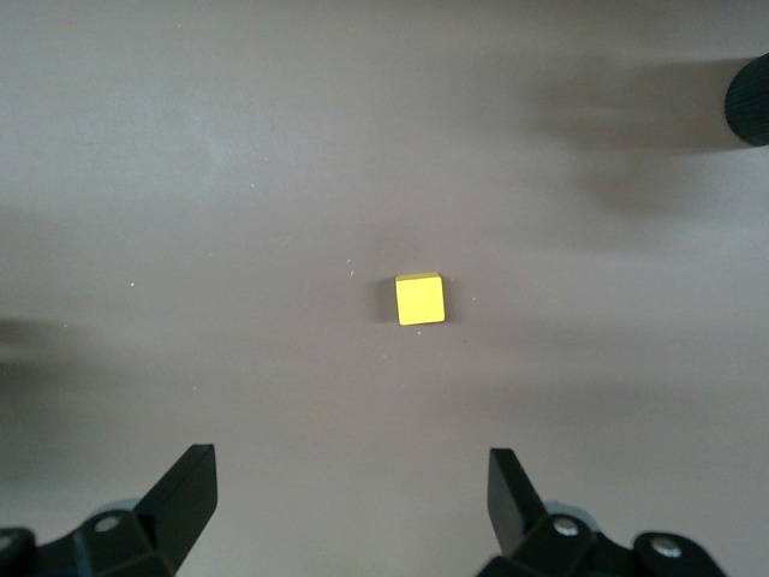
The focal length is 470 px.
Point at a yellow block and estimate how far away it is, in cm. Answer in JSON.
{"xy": [417, 291], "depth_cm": 50.4}
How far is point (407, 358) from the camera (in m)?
0.569
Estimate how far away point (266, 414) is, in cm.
58.6
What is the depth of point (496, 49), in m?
0.509
